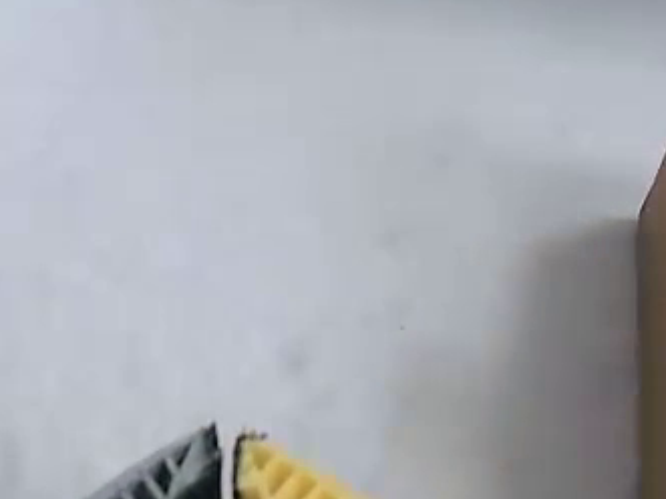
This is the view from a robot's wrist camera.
How far away from the viewer does pixel x=570, y=349 sit?
A. 104 centimetres
B. 52 centimetres
C. 13 centimetres
D. 26 centimetres
D
Which of these is closer to the viewer: pixel x=497, y=318 or pixel x=658, y=165?
A. pixel x=658, y=165
B. pixel x=497, y=318
B
How far back from the lens is pixel x=642, y=487?
A. 24 centimetres
B. 15 centimetres
A
What is the distance between the camera and pixel x=552, y=212?
A. 58 centimetres
B. 110 centimetres
C. 30 centimetres
D. 16 centimetres
C
Find the distance between pixel x=300, y=335 and the camera.
A. 26 centimetres
B. 10 centimetres
C. 16 centimetres
A
I'd like the distance from the camera to pixel x=31, y=220.
A. 15 centimetres
B. 28 centimetres
B
how far is pixel x=497, y=318 from pixel x=552, y=212 in real life
A. 11 centimetres
B. 5 centimetres
B
